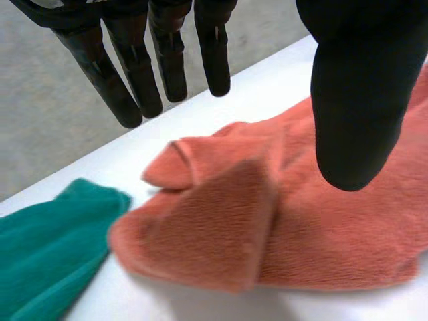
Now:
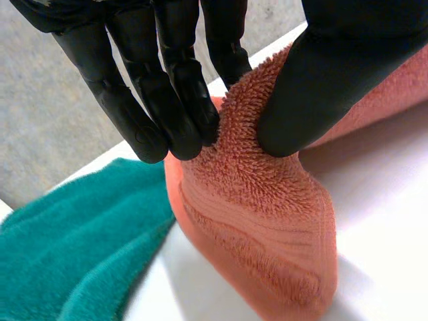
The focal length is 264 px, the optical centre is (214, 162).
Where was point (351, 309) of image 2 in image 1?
out of view
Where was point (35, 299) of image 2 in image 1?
out of view
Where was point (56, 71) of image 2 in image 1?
[29, 84]
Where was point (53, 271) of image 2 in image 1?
out of view
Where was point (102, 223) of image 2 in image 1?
[42, 259]
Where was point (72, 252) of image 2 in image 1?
[9, 288]
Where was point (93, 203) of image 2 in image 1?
[40, 235]
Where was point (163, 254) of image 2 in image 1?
[87, 294]
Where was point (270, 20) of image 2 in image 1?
[244, 48]
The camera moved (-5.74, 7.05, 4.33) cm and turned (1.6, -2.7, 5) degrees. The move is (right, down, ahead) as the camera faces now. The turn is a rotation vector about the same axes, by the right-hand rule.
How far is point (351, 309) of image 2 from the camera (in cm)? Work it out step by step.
Same point in image 1: out of view, so can't triangulate
Depth ≈ 12.0 cm
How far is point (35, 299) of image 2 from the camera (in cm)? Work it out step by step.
Same point in image 1: out of view, so can't triangulate
Depth ≈ 18.2 cm
